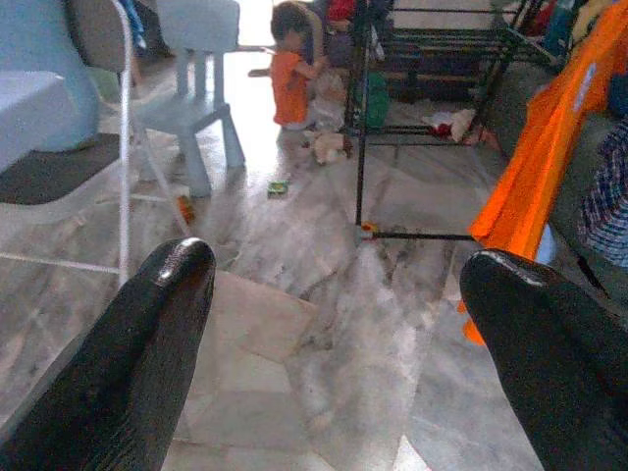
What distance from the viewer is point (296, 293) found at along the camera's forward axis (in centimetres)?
109.7

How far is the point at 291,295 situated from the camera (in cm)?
109.0

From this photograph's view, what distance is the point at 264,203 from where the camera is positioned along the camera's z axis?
1.411 metres

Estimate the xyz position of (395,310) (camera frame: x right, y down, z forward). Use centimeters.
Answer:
(20.5, 19.7, 105.7)

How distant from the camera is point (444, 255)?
4.014ft

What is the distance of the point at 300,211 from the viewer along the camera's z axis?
138.4cm

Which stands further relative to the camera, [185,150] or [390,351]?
[185,150]

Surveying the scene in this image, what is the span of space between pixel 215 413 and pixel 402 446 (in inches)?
15.48

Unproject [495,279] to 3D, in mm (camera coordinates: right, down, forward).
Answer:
(39, 10, 88)

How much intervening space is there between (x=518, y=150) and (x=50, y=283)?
1.188 m

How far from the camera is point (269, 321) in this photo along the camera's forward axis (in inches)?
40.24

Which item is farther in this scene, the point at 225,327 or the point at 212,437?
the point at 225,327

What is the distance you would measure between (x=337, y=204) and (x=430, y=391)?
28.40 inches

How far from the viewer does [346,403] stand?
867mm

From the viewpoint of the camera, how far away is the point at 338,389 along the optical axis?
891 mm

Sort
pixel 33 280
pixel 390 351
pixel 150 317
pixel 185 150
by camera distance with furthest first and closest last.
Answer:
pixel 185 150 > pixel 33 280 > pixel 390 351 > pixel 150 317

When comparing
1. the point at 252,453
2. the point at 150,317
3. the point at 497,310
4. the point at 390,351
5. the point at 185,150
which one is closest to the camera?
the point at 150,317

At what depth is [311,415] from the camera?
33.42 inches

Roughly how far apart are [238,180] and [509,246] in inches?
43.16

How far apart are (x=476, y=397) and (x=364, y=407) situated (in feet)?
0.816

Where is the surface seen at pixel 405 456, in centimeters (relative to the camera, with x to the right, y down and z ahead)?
(17.3, 43.7, 79.0)

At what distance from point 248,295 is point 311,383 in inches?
12.02
